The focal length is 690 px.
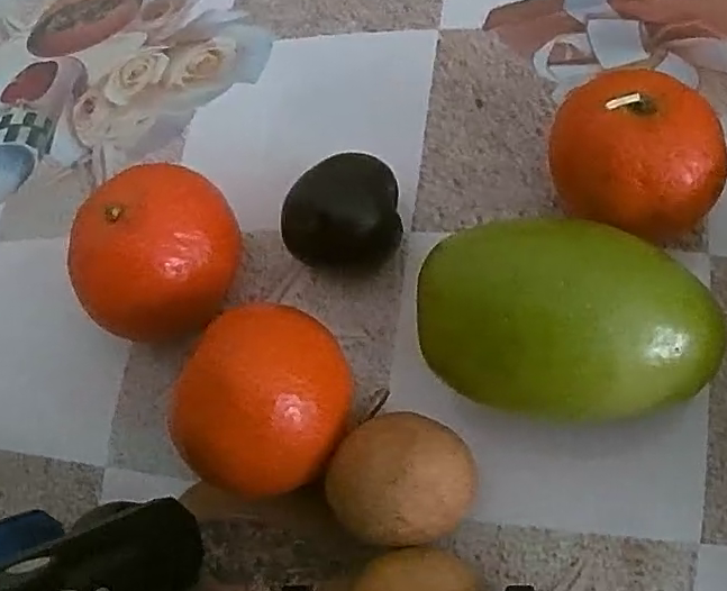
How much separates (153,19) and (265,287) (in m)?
0.117

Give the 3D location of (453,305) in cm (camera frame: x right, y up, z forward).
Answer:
(1.5, -0.2, 11.9)

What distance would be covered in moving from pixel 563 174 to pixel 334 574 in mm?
94

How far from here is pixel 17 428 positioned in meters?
0.168

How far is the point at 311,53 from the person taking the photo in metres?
0.187

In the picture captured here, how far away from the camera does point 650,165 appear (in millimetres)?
120

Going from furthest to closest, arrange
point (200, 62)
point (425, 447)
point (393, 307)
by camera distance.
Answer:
point (200, 62) → point (393, 307) → point (425, 447)

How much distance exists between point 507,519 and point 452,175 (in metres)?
0.080

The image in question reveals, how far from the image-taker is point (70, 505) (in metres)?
0.155

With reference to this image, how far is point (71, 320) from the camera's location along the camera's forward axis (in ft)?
0.577

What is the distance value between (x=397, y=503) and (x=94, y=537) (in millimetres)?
54

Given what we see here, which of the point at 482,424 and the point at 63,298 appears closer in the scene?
the point at 482,424

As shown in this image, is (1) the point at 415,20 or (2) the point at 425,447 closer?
(2) the point at 425,447

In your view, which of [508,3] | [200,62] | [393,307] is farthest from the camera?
[200,62]

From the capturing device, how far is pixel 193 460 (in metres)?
0.123

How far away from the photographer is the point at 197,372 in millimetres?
124

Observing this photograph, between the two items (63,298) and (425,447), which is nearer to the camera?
(425,447)

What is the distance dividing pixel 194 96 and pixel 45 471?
0.369ft

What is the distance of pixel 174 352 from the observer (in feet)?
0.534

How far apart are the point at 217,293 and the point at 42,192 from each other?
91mm

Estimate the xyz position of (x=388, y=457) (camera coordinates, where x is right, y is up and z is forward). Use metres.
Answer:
(0.004, -0.028, 0.117)

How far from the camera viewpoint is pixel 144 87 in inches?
7.95

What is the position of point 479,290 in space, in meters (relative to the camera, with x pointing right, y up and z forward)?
(0.020, 0.001, 0.117)
